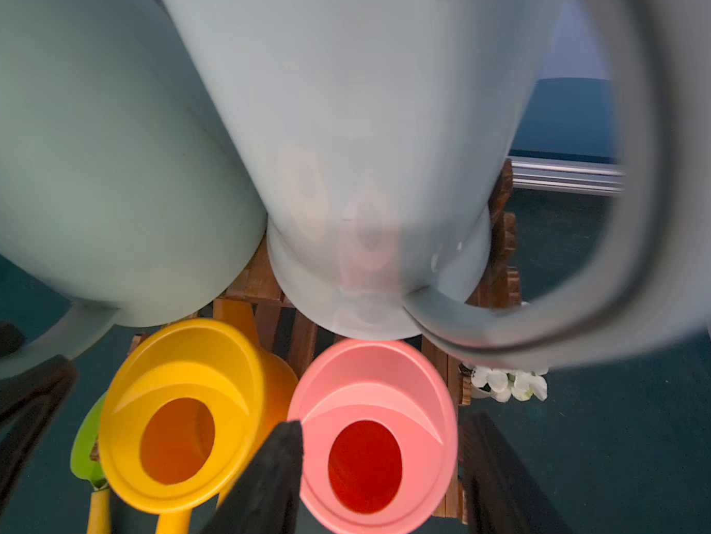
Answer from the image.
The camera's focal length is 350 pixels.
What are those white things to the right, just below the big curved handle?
White flowers
Estimate the distance from the camera to pixel (151,268). (Unit: cm) A rough figure will do.
17 cm.
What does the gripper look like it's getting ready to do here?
Pick up a small watering can
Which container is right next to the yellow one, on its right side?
The pink container is right next to the yellow one.
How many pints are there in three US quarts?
There are six pints in three US quarts.
Estimate depth: the pink can near (374,384). (Unit: cm) A rough figure will do.
21 cm.
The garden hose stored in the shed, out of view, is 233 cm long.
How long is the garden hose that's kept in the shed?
The garden hose is 233 cm long.
